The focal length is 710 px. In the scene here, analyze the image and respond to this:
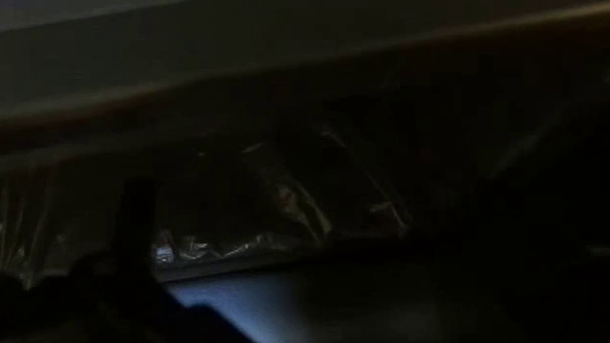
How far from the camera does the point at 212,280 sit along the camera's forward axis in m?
0.508

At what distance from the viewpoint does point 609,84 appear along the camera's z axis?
24.6cm

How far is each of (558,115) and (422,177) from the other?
0.745 ft

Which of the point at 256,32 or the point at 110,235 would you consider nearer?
the point at 256,32

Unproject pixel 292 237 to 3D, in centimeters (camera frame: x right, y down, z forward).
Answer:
(-1.0, 4.5, 50.4)

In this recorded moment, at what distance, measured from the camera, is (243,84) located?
4.57 inches

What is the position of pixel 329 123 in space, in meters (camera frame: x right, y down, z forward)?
(0.016, -0.035, 0.512)

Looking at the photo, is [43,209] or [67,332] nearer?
[67,332]

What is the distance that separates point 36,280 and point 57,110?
1.329 ft

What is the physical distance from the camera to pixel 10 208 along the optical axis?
48.4cm

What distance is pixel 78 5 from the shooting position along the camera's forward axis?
0.112 metres

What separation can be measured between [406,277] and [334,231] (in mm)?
58

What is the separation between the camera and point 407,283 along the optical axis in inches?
20.19

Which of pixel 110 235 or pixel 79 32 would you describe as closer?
pixel 79 32

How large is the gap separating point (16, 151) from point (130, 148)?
0.384 meters

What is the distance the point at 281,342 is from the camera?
50.3 cm

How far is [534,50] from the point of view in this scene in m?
0.124

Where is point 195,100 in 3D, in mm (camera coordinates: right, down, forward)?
(-18, -12, 118)

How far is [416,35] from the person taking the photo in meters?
0.116

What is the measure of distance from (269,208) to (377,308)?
10.0 centimetres

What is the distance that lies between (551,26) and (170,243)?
1.331ft
